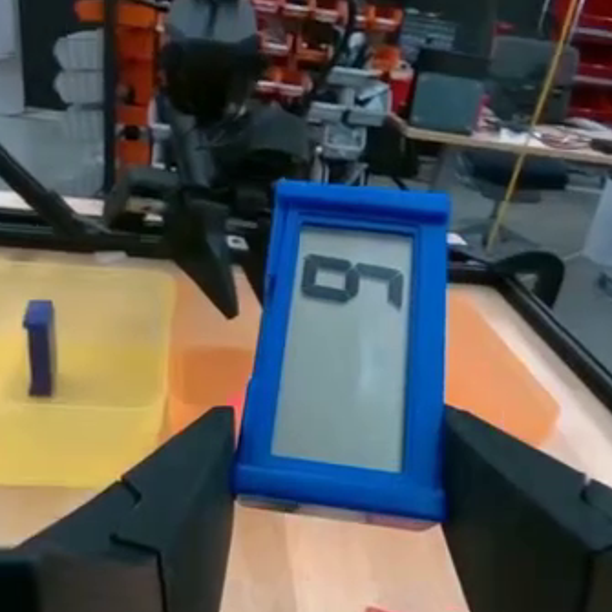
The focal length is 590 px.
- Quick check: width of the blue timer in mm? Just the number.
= 32
